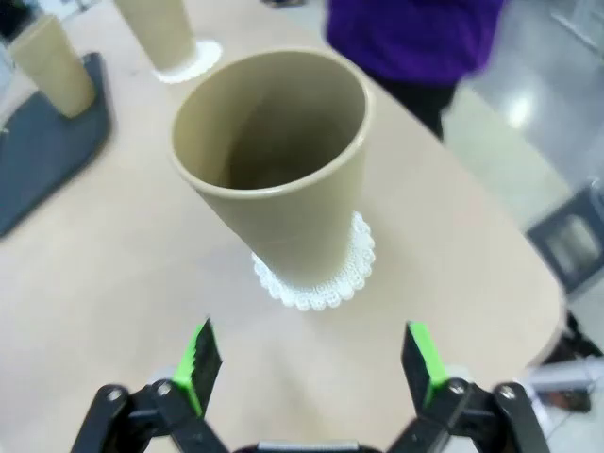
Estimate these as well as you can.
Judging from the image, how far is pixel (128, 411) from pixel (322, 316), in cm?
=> Just about 17.7 centimeters.
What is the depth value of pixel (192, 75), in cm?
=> Around 40.1 centimeters.
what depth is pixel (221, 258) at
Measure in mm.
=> 279 millimeters, roughly.
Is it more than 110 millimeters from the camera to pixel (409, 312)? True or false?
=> true
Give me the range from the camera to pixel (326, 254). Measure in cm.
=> I'd estimate 19.0 centimeters.
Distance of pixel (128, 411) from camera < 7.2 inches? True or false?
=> true
